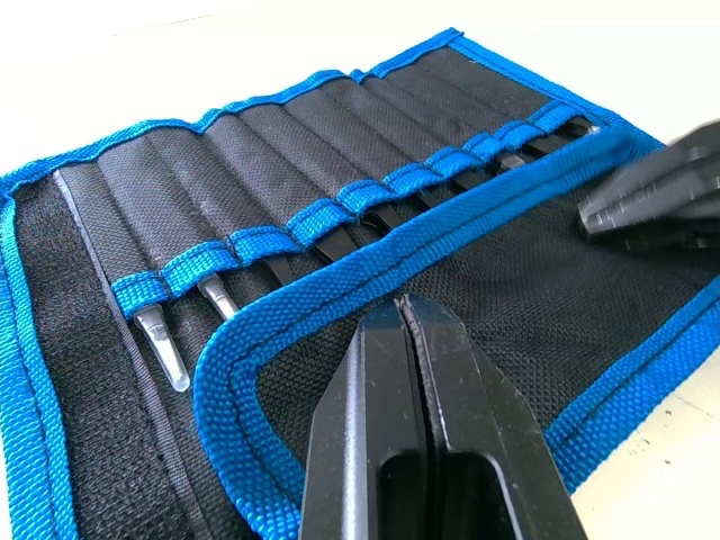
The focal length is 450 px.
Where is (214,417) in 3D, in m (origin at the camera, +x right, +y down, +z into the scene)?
(-0.027, 0.028, 0.081)

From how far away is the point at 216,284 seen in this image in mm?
103

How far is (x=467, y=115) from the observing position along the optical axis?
173 mm

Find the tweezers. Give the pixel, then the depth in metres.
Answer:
(163, 349), 0.093 metres

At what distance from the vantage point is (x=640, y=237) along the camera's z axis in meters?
0.123

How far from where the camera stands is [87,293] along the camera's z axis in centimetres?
10.3

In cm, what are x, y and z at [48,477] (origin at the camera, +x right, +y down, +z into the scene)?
(-5.4, 3.6, 7.6)

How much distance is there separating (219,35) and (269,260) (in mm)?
180

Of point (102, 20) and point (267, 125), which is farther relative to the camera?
point (102, 20)

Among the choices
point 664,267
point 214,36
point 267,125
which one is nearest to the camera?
point 664,267

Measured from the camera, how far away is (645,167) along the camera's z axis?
0.398 ft

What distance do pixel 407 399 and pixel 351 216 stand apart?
2.66 inches

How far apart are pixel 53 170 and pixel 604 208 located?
16.4 centimetres

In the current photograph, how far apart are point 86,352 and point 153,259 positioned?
26 mm

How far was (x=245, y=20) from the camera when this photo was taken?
0.818 ft

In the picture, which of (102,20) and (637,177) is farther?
(102,20)

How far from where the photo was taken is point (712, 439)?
0.093m

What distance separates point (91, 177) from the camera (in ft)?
0.432
